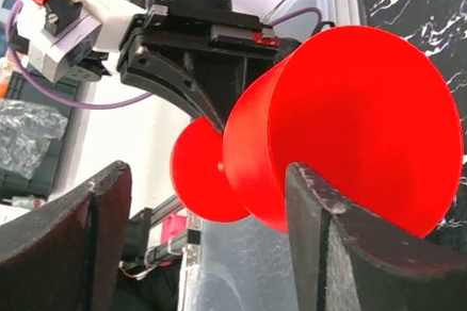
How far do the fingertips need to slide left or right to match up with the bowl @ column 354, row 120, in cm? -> That's 5.6 cm to the right.
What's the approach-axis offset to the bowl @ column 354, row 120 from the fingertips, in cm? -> 3.0 cm forward.
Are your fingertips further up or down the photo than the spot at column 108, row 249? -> The fingertips are further up in the photo.
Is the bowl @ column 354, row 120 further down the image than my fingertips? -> No.
